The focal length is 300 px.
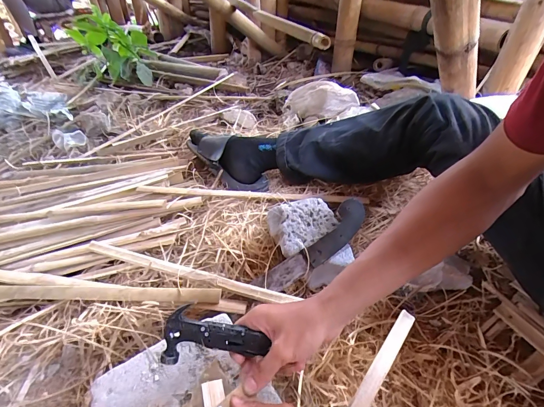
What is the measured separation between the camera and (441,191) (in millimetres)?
362

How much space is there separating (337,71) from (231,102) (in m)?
0.522

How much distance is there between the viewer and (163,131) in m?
0.996

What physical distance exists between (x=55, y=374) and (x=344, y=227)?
1.739 ft

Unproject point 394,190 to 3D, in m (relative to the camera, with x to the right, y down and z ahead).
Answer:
(0.270, -0.029, 0.668)

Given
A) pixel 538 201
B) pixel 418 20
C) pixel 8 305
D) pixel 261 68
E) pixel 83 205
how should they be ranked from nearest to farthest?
pixel 538 201, pixel 8 305, pixel 83 205, pixel 418 20, pixel 261 68

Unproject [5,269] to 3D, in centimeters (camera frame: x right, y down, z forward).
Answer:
(-52.3, 13.0, 59.6)

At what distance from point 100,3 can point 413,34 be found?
2.269 m

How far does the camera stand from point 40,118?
1.236 metres

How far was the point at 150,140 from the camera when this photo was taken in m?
0.957

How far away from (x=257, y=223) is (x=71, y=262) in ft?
1.203

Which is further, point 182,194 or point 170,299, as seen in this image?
point 182,194

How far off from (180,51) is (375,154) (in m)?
1.537

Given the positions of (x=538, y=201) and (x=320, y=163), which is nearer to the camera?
(x=538, y=201)

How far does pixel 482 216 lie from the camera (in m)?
0.350

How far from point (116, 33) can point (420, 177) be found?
1.498 m

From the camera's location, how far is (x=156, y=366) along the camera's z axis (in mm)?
396

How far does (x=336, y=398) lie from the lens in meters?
0.423

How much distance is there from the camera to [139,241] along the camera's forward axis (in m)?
0.599

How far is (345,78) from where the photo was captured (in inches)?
53.70

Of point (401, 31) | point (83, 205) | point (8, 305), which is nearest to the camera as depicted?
point (8, 305)

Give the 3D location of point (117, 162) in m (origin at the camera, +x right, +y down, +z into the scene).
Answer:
(-0.429, -0.114, 0.847)

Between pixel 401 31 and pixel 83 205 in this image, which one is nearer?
pixel 83 205
